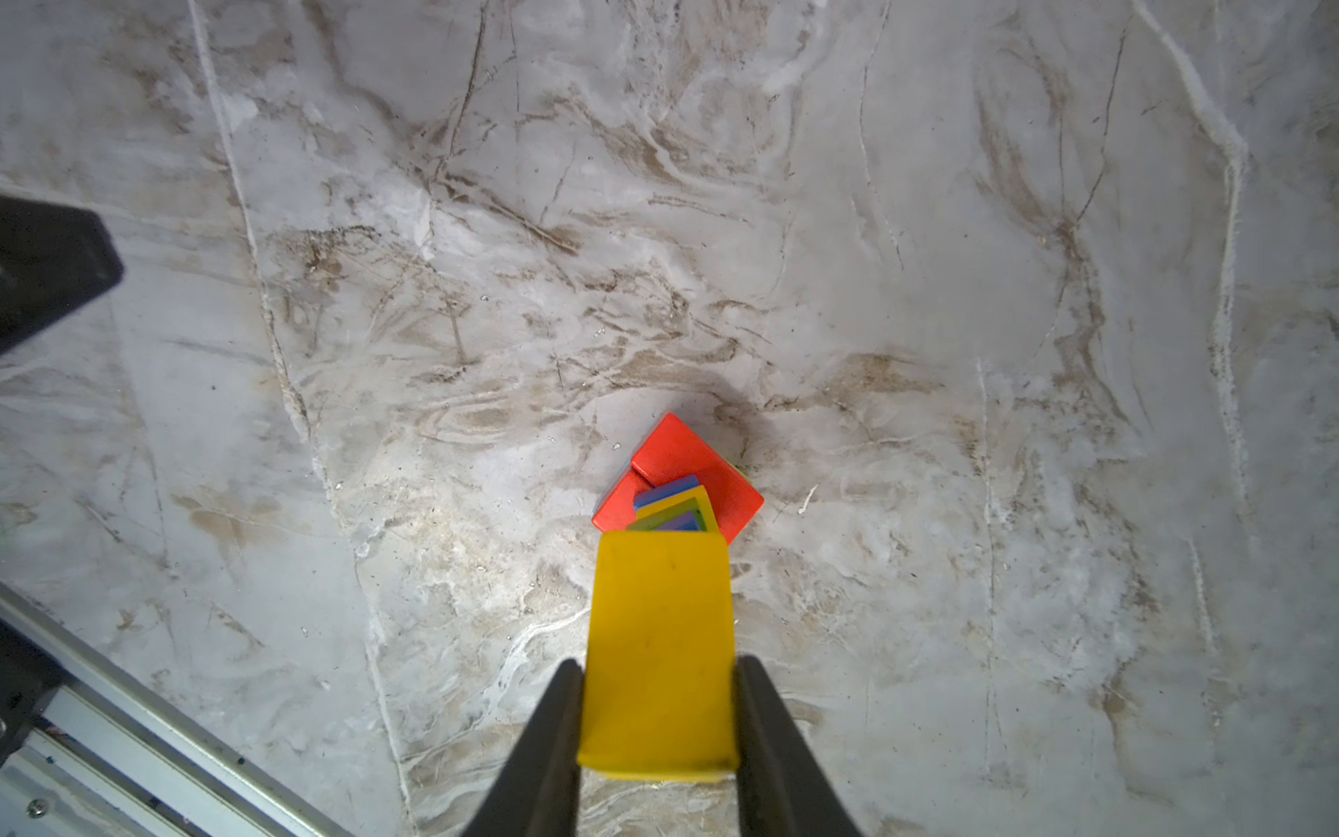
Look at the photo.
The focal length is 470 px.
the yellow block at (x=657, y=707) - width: 1.1 in
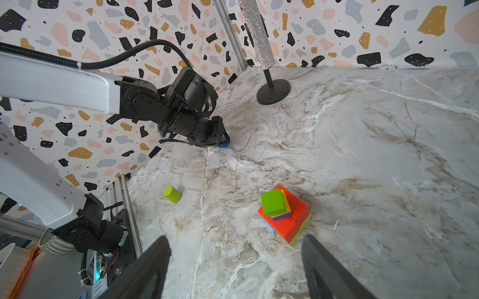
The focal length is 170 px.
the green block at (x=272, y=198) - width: 1.1 in
